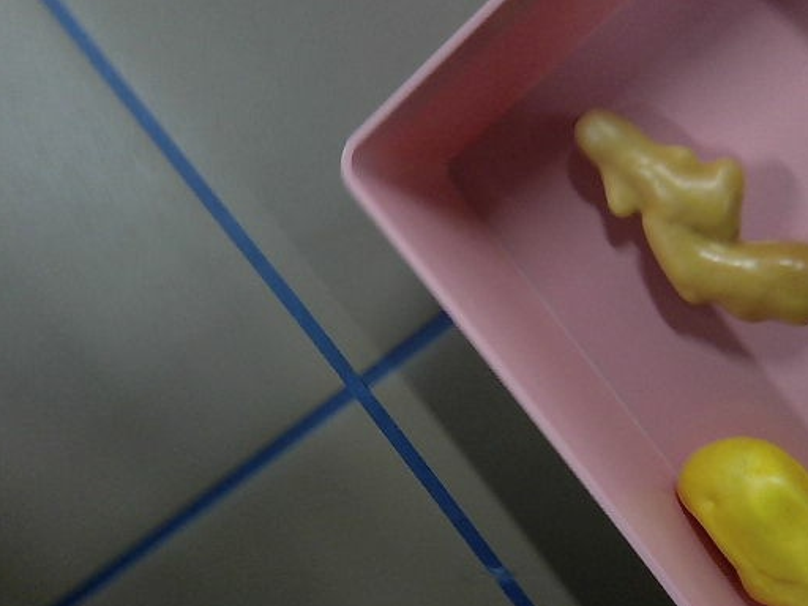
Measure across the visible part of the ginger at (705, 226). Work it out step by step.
True size ~ 13.7 cm
Endpoints: (587, 113), (806, 322)
Apparent size = sqrt((806 - 587)**2 + (322 - 113)**2) = 303 px
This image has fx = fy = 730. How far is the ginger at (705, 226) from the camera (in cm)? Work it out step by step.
Depth = focal length * true size / apparent size = 730 * 13.7 / 303 = 33.0 cm
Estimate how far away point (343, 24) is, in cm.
37.1
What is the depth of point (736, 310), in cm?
33.6
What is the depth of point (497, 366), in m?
0.28
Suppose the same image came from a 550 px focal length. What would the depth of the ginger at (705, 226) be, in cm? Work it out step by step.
Depth = focal length * true size / apparent size = 550 * 13.7 / 303 = 24.9 cm
